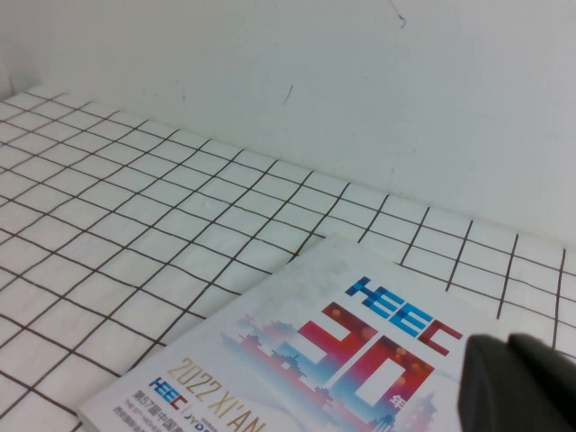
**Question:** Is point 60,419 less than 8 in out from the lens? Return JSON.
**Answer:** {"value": false}

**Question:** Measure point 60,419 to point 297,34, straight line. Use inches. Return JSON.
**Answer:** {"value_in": 16.7}

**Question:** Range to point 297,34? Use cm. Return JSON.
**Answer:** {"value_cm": 57.7}

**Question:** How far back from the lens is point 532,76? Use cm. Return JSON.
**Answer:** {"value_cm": 49.8}

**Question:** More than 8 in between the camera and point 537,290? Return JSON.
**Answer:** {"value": true}

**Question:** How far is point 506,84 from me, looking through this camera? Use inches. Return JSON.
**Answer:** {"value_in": 20.1}

